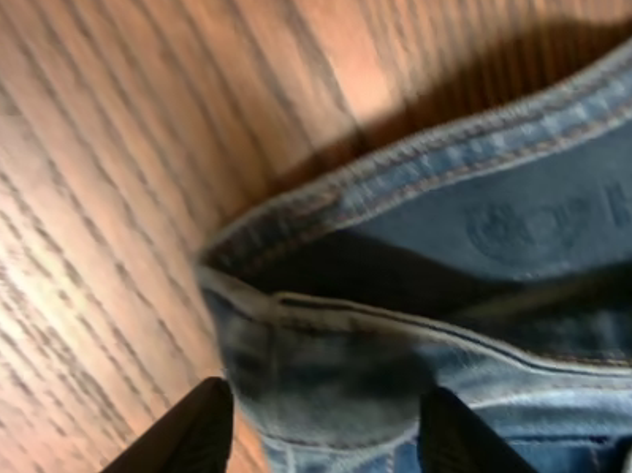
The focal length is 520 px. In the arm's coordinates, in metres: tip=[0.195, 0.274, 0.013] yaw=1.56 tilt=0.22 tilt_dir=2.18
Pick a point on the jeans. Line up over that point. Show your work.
Jeans: pixel (582, 223)
Spot straight below the gripper: (316, 374)
Gap right in the image ≈ 0.056 m
Gap up in the image ≈ 0.029 m
Image right, in the arm's axes = (cos(yaw), sin(yaw)) = (cos(1.56), sin(1.56)) = (0.011, 1.000)
Image up, in the arm's axes = (-sin(yaw), cos(yaw)) = (-1.000, 0.011)
Move = gap right · image right + gap up · image up = 0.056 · (0.011, 1.000) + 0.029 · (-1.000, 0.011) = (-0.028, 0.056) m
New position = tip + move = (0.195, 0.274) + (-0.028, 0.056) = (0.167, 0.330) m
Distance to move = √((-0.028)² + 0.056²) = 0.063 m
Lined up to begin with (within 0.02 m)? 0.063 ≥ 0.02, so no
